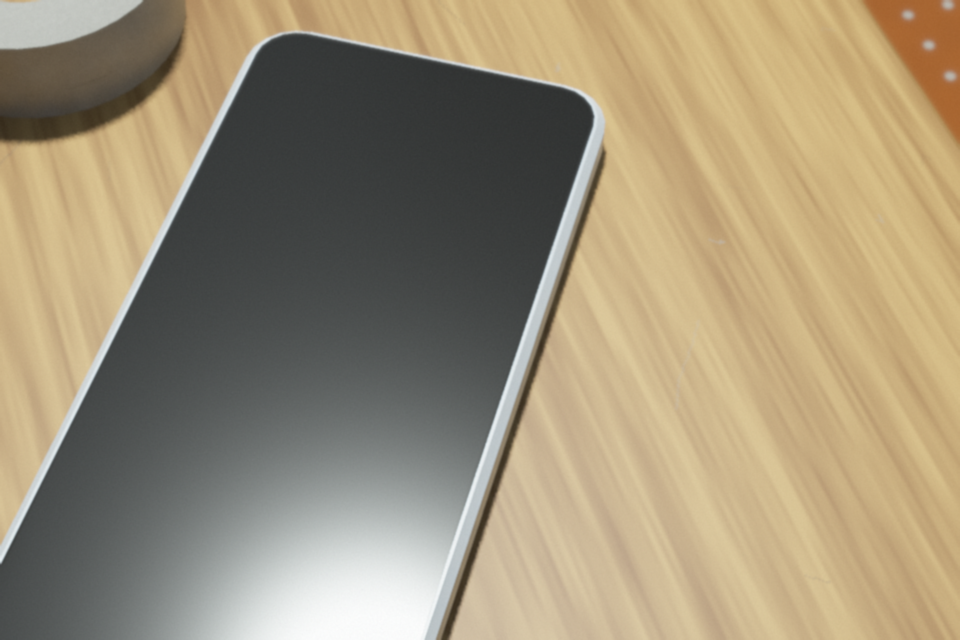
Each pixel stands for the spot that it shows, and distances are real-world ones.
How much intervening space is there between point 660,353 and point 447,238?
1.72 inches

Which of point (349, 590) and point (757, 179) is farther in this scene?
point (757, 179)

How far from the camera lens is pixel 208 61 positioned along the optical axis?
376mm

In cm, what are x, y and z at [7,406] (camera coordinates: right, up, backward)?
(-8.2, -1.5, -32.6)

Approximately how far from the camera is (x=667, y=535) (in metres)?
0.31

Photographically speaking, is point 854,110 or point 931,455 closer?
point 931,455

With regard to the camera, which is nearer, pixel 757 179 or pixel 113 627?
pixel 113 627

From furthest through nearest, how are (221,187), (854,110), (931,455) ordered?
1. (854,110)
2. (221,187)
3. (931,455)

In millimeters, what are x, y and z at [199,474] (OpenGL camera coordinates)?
(-46, -25, -308)

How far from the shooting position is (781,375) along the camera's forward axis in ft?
1.08

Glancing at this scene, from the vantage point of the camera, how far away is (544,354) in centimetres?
33.3

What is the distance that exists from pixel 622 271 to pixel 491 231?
26 mm

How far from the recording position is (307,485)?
0.31 m

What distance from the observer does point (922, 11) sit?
66.80 inches

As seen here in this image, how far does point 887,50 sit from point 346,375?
0.14 meters

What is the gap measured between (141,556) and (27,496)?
0.077ft

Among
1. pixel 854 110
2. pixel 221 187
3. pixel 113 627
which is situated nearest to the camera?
pixel 113 627

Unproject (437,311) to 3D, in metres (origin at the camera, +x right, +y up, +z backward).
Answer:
(-0.007, 0.001, -0.329)

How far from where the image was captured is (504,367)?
32.1cm

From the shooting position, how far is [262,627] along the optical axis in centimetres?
29.2

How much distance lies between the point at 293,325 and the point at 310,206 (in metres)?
0.03

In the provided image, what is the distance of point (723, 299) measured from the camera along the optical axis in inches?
13.42
